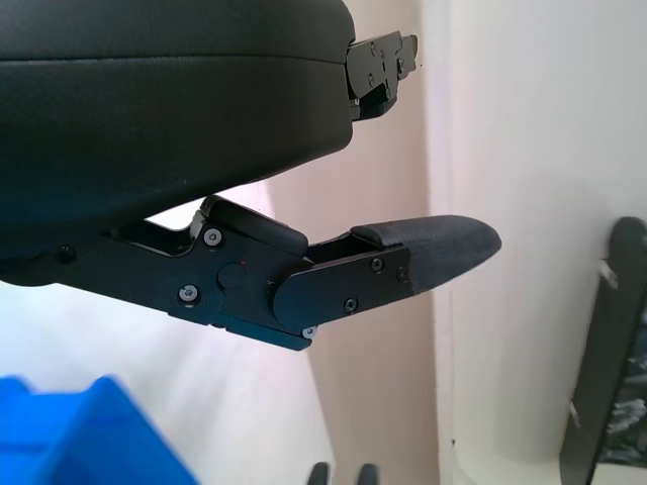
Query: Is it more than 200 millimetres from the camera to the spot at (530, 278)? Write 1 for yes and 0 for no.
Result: 1
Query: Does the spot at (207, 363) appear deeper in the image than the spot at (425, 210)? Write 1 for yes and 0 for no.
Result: 0
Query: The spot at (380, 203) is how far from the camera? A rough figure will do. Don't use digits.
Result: five hundred six millimetres
